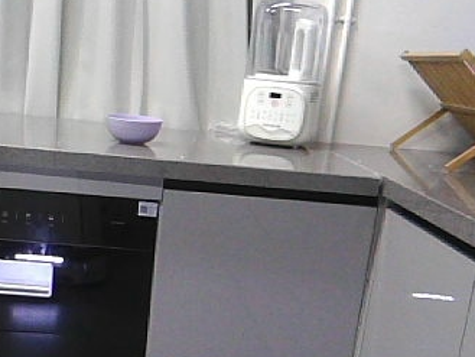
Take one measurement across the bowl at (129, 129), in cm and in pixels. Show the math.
Actual size ≈ 11.8 cm
Endpoints: (107, 127), (159, 132)
Apparent size = sqrt((159 - 107)^2 + (132 - 127)^2) = 52 px
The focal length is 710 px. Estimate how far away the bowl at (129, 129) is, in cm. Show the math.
Depth = focal length * actual size / apparent size = 710 * 11.8 / 52 = 161.1 cm
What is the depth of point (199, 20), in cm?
203.7
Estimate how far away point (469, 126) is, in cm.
198.3
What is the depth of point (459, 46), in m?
2.039
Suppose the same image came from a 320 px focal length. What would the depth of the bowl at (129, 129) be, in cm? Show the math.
Depth = focal length * actual size / apparent size = 320 * 11.8 / 52 = 72.6 cm
